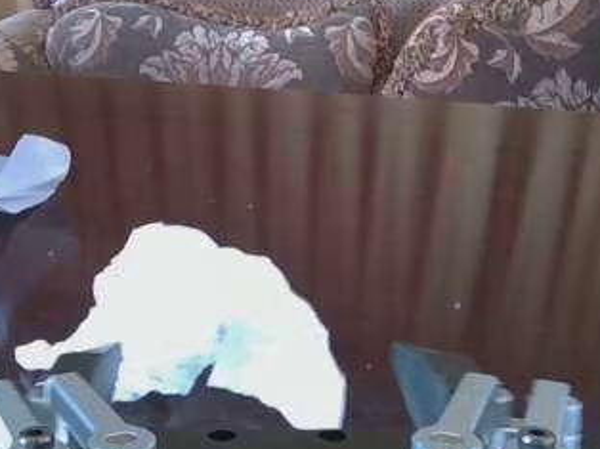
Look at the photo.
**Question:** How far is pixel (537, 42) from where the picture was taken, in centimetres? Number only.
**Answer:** 131.2

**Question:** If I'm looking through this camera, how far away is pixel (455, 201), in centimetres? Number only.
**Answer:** 35.6

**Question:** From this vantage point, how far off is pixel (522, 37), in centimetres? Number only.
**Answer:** 131.5

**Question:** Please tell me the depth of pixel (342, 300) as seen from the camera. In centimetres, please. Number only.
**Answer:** 28.4

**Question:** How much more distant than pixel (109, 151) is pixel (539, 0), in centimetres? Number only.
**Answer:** 90.5

